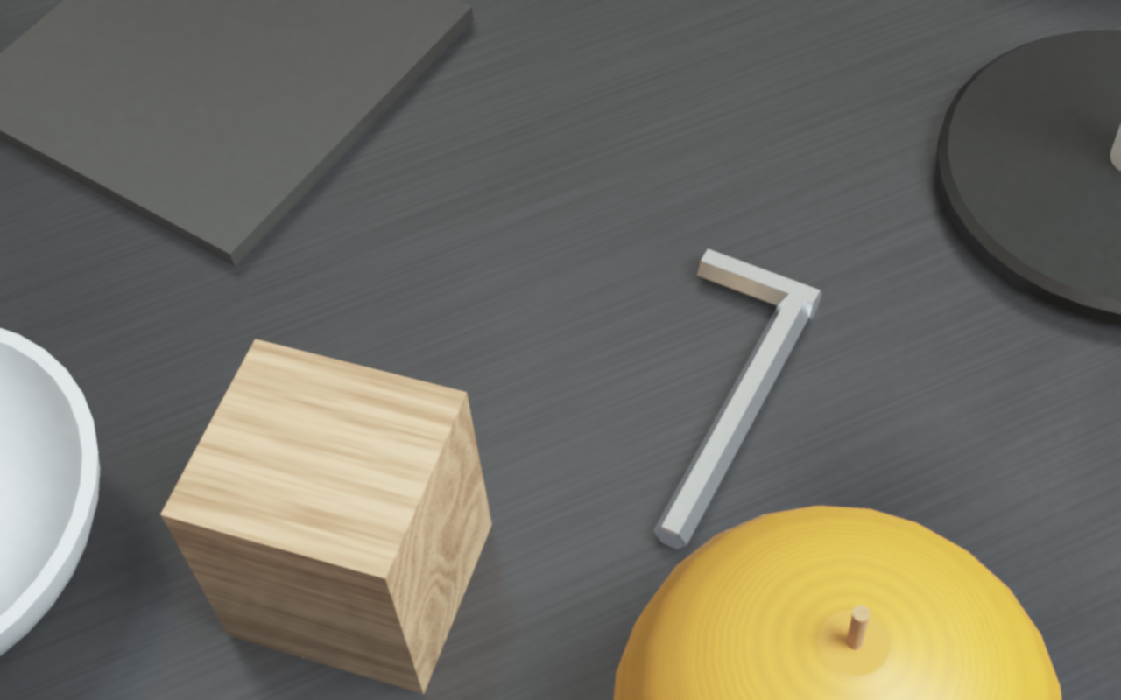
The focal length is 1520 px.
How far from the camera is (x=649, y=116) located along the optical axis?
0.389 metres

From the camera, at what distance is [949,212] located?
0.362 metres

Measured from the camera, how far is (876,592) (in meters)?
0.236

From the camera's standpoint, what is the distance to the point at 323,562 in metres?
0.264

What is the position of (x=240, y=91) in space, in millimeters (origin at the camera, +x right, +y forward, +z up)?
(-83, 396, 67)

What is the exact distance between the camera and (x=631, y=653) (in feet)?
0.828

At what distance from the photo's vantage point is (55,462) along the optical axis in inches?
12.82

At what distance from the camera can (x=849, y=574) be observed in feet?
0.782

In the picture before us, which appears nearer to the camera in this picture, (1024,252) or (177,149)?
(1024,252)

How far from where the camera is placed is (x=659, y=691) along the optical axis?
0.240 metres

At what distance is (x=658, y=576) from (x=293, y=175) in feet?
0.458

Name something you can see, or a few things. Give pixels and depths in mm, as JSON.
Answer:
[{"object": "hex key", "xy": [743, 391], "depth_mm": 332}]

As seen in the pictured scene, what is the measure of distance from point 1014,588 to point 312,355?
14.8 cm

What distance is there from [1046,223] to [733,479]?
9.8 centimetres

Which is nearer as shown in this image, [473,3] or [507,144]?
[507,144]

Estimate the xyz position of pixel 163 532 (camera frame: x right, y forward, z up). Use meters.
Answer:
(-0.085, 0.327, -0.039)

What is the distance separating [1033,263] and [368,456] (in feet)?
0.535

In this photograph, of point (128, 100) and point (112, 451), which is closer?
point (112, 451)
